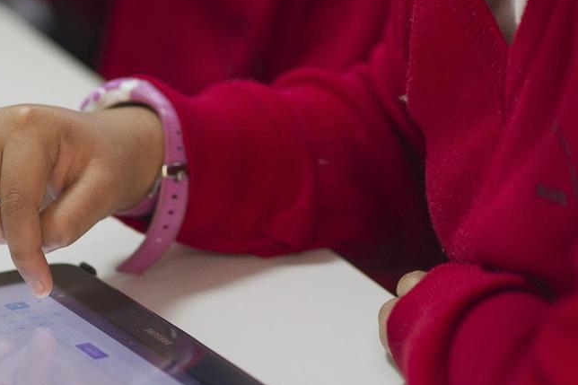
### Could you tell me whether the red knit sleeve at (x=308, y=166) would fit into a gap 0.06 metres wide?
No

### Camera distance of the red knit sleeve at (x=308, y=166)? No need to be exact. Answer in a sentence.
The camera sees the red knit sleeve at (x=308, y=166) at a depth of 0.94 metres.

